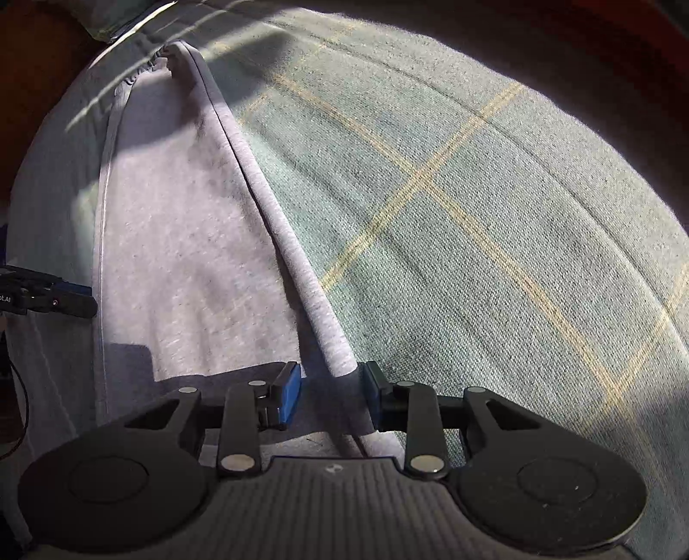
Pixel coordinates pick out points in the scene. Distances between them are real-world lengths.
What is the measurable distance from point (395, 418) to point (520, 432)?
0.039 meters

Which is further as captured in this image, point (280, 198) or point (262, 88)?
point (262, 88)

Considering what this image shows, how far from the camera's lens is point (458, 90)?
160 mm

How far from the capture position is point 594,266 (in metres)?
0.120

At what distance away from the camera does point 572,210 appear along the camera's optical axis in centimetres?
12.8

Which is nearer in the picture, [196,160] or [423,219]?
[423,219]

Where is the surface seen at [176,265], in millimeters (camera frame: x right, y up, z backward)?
(-111, 22, -206)

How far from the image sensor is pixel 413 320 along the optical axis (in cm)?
14.8

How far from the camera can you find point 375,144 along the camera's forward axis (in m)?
0.172

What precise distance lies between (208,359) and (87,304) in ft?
0.499

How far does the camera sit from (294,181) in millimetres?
186

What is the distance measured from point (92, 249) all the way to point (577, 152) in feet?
1.332

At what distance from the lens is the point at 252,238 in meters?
0.187

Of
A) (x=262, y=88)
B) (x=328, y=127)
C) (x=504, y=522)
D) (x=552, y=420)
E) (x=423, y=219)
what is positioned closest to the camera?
(x=504, y=522)

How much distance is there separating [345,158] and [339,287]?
0.078 meters

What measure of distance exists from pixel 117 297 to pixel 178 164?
0.122 metres

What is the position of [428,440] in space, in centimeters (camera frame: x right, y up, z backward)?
(2.1, -3.2, -6.5)

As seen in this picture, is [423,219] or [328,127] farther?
[328,127]

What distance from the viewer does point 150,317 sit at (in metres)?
0.207

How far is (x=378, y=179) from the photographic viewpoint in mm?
167

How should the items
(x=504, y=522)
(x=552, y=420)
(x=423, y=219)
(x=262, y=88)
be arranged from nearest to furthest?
(x=504, y=522), (x=552, y=420), (x=423, y=219), (x=262, y=88)

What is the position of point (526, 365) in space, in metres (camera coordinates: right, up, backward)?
(0.088, -0.032, -0.127)

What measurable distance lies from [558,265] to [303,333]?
13.5 centimetres
